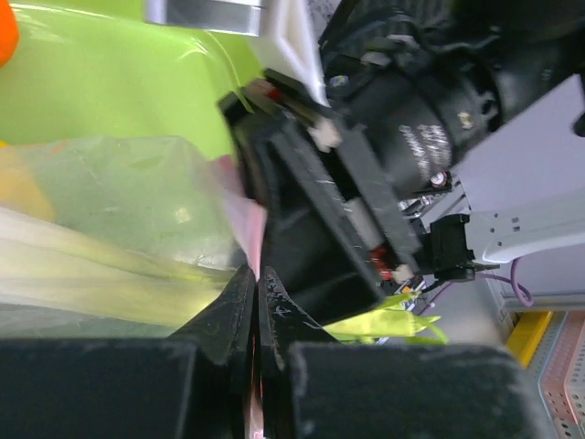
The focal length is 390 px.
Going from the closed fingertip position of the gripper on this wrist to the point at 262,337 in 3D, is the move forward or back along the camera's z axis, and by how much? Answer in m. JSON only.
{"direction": "back", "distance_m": 0.068}

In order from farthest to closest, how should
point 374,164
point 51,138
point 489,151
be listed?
point 489,151 > point 51,138 > point 374,164

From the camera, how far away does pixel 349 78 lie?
16.9 centimetres

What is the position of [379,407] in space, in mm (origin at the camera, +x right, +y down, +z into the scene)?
(7, 15, 31)

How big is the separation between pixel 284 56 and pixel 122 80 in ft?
1.078

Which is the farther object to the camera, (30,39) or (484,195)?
(484,195)

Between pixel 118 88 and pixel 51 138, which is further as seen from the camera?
pixel 118 88

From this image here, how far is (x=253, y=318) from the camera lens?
0.315 feet

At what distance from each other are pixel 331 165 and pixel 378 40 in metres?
0.071

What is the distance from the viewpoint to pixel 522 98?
164 millimetres

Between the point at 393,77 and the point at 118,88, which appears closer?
the point at 393,77

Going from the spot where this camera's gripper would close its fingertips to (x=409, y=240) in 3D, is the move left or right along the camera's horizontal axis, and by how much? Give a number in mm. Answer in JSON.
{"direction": "right", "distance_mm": 61}

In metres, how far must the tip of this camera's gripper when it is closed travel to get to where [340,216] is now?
0.038

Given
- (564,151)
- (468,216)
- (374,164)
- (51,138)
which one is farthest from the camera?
(564,151)

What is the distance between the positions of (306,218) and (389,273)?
0.153ft

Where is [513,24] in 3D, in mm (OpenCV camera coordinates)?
(79, -70, 146)

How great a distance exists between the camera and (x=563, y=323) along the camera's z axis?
0.801 meters

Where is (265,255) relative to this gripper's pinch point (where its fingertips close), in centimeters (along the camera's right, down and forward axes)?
(0.3, -0.6, 1.3)

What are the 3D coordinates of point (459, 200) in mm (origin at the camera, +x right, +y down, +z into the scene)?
(342, -38, 836)

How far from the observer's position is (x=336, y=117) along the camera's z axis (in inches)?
5.11

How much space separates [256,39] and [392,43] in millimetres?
67

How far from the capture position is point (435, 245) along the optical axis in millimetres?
564

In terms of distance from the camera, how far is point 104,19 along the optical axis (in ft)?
1.300

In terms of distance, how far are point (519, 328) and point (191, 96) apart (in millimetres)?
801

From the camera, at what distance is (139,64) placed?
41.3 cm

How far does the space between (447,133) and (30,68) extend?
36.3 centimetres

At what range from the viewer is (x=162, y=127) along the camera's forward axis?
0.415m
